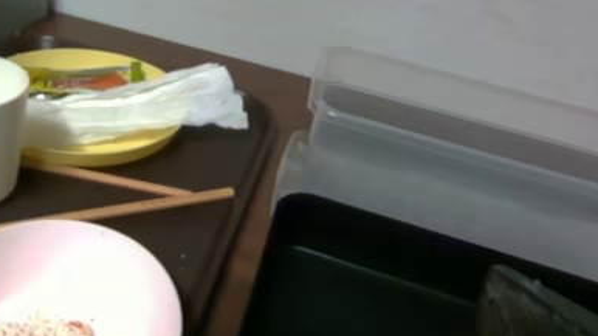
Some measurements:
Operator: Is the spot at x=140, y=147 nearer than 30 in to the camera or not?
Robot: yep
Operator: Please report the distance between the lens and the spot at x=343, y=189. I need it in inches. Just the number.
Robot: 15.7
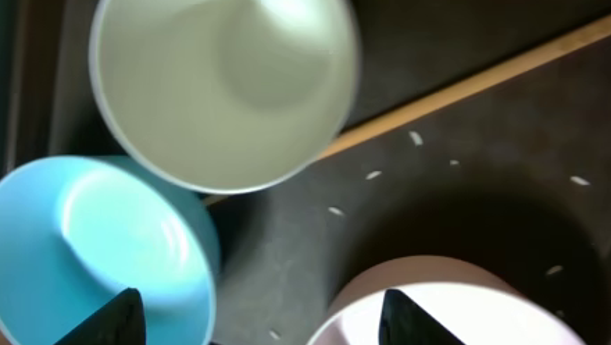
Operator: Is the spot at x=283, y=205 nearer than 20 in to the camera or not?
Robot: yep
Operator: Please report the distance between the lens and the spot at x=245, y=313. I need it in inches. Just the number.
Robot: 9.6
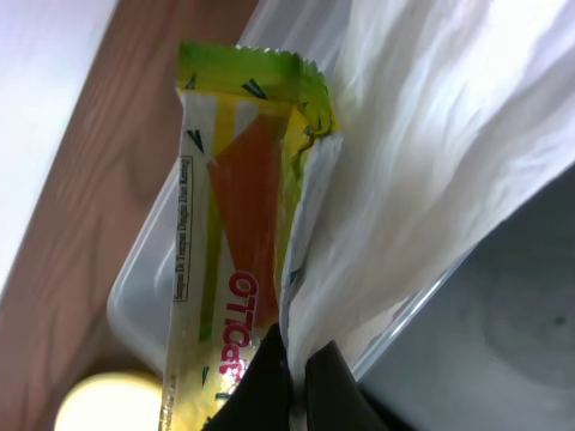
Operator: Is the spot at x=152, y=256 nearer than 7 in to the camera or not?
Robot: nope
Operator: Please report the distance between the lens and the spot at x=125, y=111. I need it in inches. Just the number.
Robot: 12.5
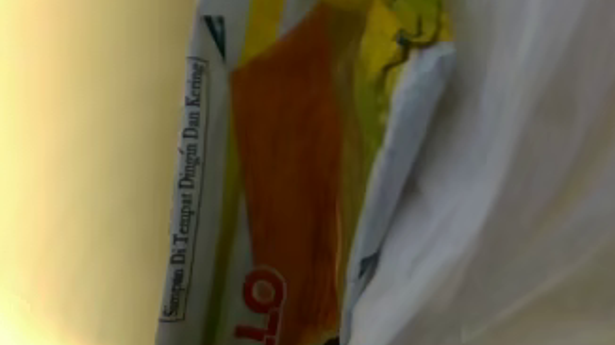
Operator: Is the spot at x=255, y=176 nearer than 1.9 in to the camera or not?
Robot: nope
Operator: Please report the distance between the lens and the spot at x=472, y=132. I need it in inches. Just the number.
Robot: 3.5
